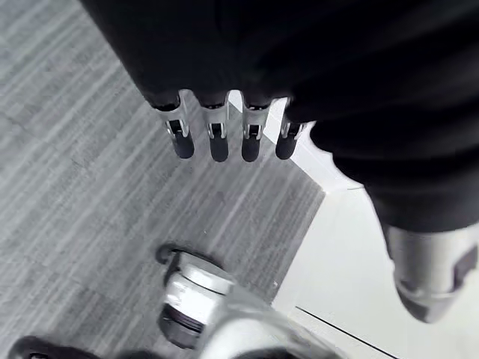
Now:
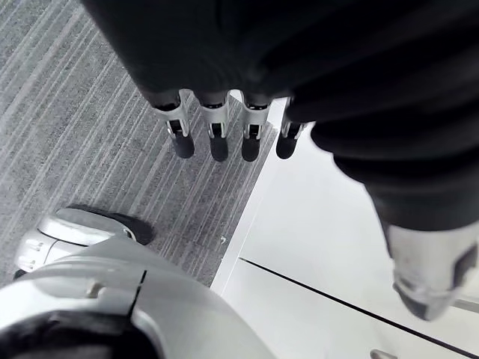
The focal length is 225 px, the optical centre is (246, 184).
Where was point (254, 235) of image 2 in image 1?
[312, 287]
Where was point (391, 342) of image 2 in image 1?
out of view
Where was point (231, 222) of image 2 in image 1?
[283, 268]
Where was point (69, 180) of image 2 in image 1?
[166, 221]
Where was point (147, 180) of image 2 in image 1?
[222, 226]
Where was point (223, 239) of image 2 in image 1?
[275, 284]
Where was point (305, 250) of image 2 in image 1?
[376, 313]
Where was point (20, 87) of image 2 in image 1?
[140, 141]
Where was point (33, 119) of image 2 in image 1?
[146, 168]
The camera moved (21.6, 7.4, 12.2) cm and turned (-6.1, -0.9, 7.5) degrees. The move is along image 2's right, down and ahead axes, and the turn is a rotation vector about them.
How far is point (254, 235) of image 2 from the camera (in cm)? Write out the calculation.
Same point in image 1: (312, 287)
Lens distortion: small
Corrected for the turn = (312, 287) rotated by (6.1, 0.9, -7.5) degrees = (324, 251)
Disparity in x = 324 - 254 = 70 px
Pixels from centre = 324 - 246 = 78 px
Depth = (focal length · move right - pixels from centre · move ahead) / disparity = (225 · 21.6 - 78 · 12.2) / 70 = (4860 - 951.6) / 70 = 3908.4 / 70 = 55.8 cm
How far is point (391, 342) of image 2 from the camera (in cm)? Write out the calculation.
Same point in image 1: out of view, so can't triangulate
Depth ≈ 21.0 cm
